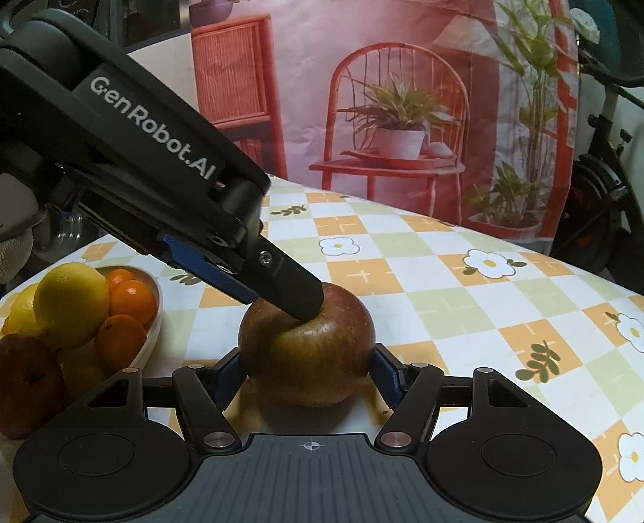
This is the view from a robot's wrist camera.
Q1. What's the distance from my viewpoint to the checked tablecloth at (462,305)?
a) 212 mm b) 136 mm
A1. a)

Q2. What's the length of the vector from the red apple at (308,354) to the checked tablecloth at (462,305)?
a) 157 mm b) 72 mm
A2. a)

Q3. how much further is the red apple at (308,354) than the spot at (99,468) from the cam
a) 38 mm b) 72 mm c) 11 mm d) 21 mm
A3. b)

